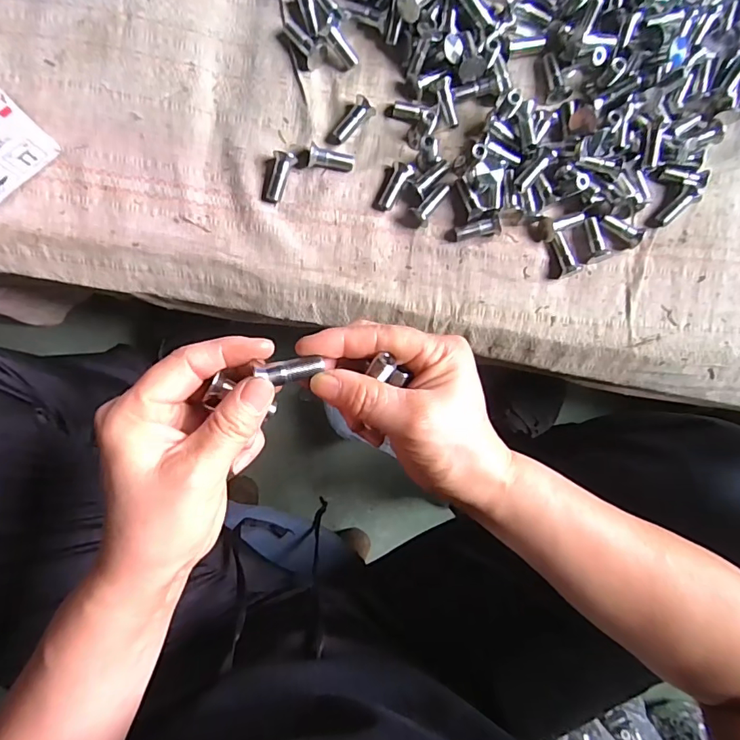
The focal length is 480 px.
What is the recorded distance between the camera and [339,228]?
38.0 centimetres

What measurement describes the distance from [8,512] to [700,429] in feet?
1.455

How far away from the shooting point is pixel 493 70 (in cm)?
37.7

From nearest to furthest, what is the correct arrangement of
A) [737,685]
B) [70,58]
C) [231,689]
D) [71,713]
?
[71,713]
[737,685]
[231,689]
[70,58]

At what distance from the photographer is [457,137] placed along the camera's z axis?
38.7 cm

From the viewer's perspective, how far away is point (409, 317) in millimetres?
390

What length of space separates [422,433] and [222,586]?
0.892 ft

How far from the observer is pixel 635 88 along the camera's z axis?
0.376m

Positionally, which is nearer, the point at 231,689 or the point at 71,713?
the point at 71,713

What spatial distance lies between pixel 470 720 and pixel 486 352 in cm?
26.4

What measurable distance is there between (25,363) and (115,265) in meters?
0.096

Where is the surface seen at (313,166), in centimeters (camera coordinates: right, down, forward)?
(-4.3, -15.7, 37.2)

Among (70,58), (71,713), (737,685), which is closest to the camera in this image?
(71,713)

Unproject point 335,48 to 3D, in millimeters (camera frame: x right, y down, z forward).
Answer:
(-26, -244, 367)

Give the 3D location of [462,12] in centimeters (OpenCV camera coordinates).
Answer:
(7.1, -27.2, 36.8)

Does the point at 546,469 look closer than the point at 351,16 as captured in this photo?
Yes

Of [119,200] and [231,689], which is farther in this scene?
[119,200]

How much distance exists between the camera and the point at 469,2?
1.170ft

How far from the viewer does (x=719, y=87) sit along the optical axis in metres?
0.389

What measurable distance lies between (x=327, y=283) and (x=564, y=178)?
205mm

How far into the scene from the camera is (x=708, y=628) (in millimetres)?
236

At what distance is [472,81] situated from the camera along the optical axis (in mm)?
378
